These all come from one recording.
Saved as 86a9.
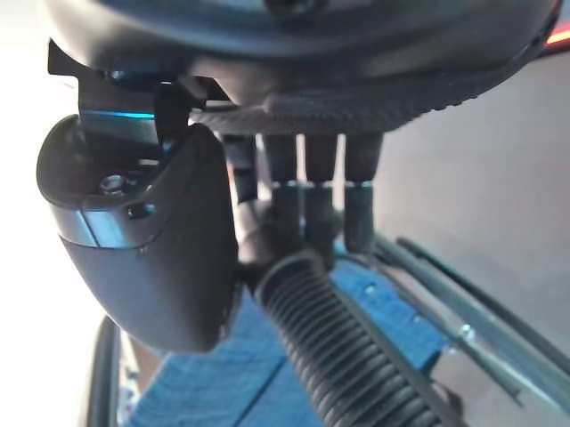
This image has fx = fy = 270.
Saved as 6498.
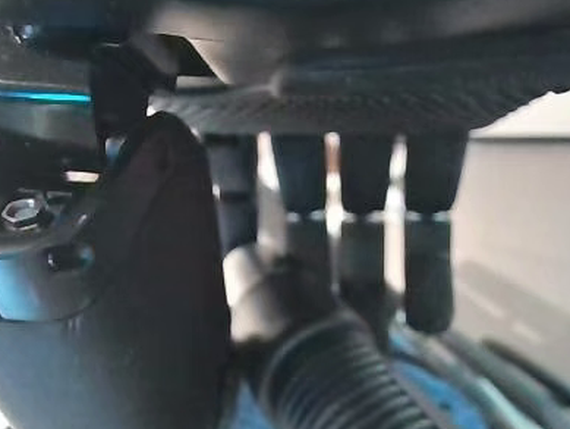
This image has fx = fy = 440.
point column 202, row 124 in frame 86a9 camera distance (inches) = 2.5
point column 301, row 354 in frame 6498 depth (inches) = 3.3
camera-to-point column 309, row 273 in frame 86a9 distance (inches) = 3.3
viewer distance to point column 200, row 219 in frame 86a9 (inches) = 2.6
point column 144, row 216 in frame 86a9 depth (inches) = 2.2
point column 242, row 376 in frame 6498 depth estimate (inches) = 3.5
